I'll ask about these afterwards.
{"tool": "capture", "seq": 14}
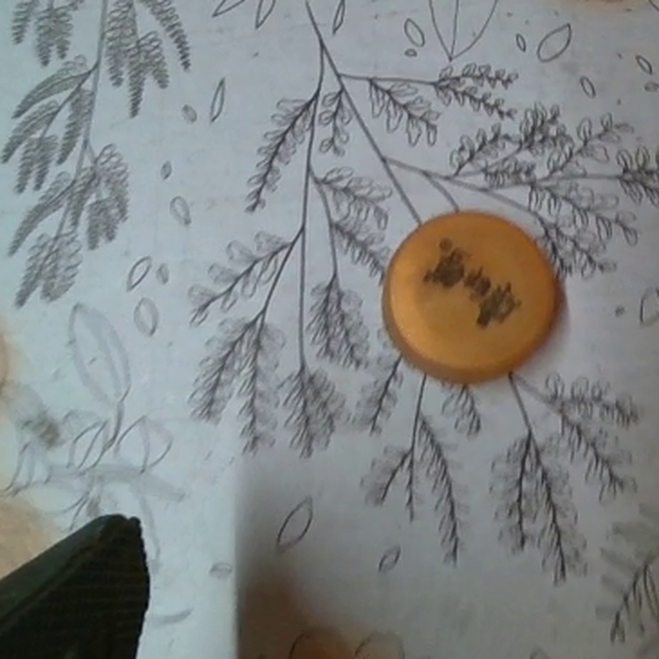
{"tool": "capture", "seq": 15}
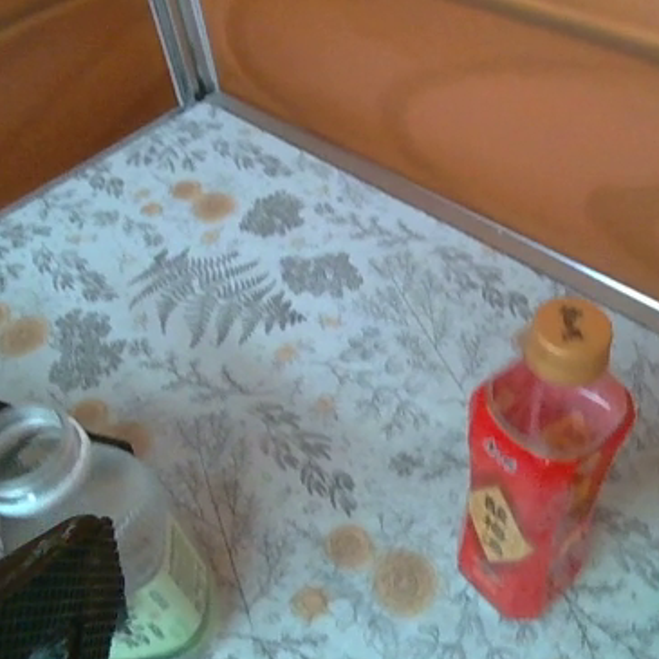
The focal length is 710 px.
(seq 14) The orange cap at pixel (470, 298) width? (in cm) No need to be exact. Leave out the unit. 3
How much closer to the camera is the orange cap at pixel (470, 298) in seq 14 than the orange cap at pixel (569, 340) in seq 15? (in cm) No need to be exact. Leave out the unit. 13
